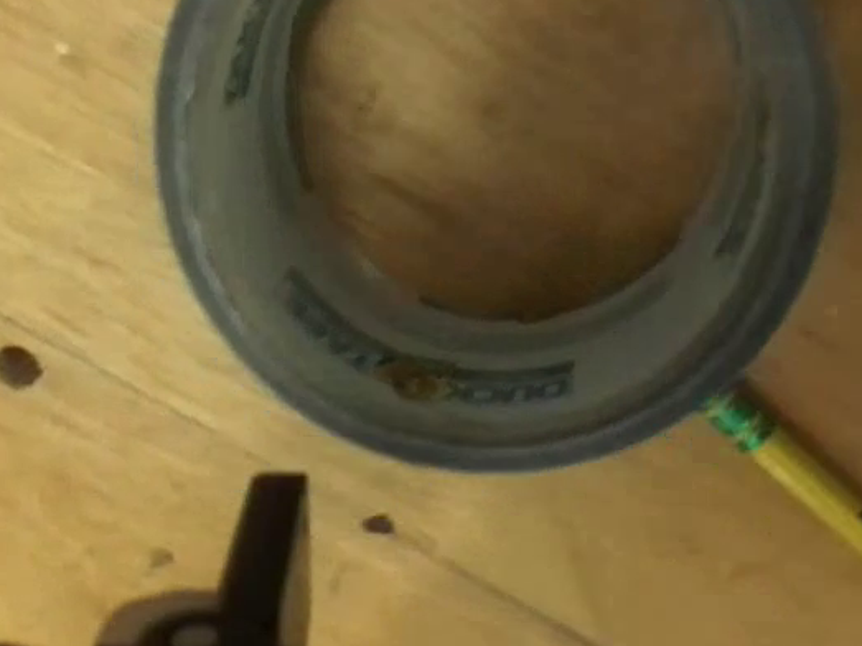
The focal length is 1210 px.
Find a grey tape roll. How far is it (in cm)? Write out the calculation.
Pixel: (206, 163)
Endpoints: (155, 131), (836, 131)
Apparent span = 836 − 155 = 681 px
True span ≈ 8.8 cm
Depth = focal length × true span / apparent span = 1210 × 8.8 / 681 = 15.6 cm
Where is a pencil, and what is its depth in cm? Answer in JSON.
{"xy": [841, 500], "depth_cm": 21.6}
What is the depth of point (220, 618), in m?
0.118
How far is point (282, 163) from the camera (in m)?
0.202
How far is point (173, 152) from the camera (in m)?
0.164
